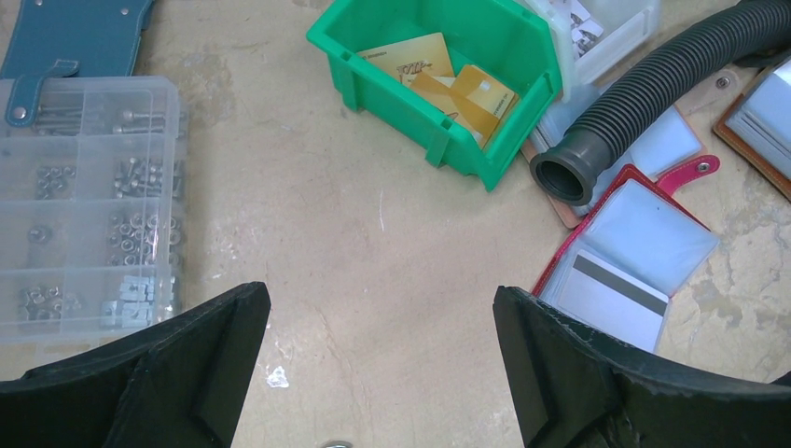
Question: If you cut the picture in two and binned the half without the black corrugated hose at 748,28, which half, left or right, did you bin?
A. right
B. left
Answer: B

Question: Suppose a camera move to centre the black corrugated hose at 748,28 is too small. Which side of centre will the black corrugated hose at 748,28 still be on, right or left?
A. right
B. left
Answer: A

